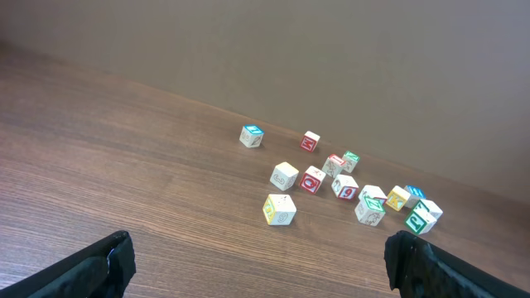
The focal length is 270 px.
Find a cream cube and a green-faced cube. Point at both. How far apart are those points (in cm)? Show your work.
Cream cube: pixel (344, 186), depth ≈ 44.4 cm
Green-faced cube: pixel (370, 212), depth ≈ 40.6 cm
Difference across the image ≈ 4.4 cm
Depth difference = 44.4 - 40.6 = 3.8 cm
Distance = √(difference across the image² + depth difference²) = √(4.4² + 3.8²) = 5.8 cm
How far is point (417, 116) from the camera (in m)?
0.620
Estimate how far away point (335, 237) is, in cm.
36.9
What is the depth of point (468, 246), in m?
0.458
